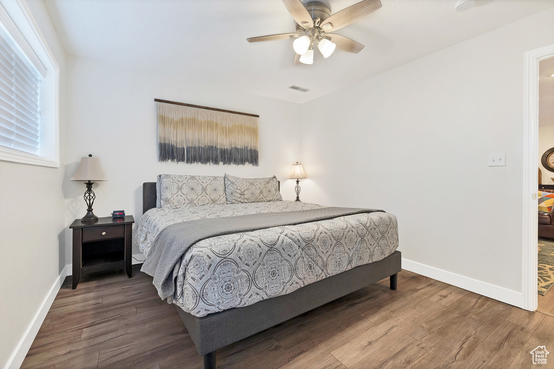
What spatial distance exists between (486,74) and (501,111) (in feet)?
1.25

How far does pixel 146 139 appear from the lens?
312 cm

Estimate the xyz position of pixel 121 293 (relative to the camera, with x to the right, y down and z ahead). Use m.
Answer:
(-1.42, 1.00, 2.27)

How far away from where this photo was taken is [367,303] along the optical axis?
2086mm

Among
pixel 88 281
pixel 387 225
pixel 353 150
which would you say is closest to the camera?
pixel 387 225

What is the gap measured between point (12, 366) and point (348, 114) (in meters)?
3.87

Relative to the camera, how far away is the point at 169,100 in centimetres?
325

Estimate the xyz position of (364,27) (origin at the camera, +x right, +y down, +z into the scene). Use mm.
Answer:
(759, -1364, 2168)

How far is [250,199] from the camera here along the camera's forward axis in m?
3.28

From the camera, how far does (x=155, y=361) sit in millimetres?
1404

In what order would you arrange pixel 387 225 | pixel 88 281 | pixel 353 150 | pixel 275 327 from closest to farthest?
pixel 275 327 → pixel 387 225 → pixel 88 281 → pixel 353 150

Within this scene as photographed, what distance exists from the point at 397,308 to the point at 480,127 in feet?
5.97

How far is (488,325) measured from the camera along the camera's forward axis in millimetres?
1798

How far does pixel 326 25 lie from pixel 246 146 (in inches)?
87.5

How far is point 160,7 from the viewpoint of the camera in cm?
193

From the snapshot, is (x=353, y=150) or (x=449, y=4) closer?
(x=449, y=4)

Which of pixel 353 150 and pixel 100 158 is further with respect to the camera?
pixel 353 150

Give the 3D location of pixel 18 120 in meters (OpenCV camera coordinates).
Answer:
(-1.74, -0.43, 1.68)

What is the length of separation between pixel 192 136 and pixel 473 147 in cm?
321

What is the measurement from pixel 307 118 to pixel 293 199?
4.80 feet

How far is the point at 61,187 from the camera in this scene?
8.41 ft

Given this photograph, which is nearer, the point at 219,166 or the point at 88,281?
the point at 88,281

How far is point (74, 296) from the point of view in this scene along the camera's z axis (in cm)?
221
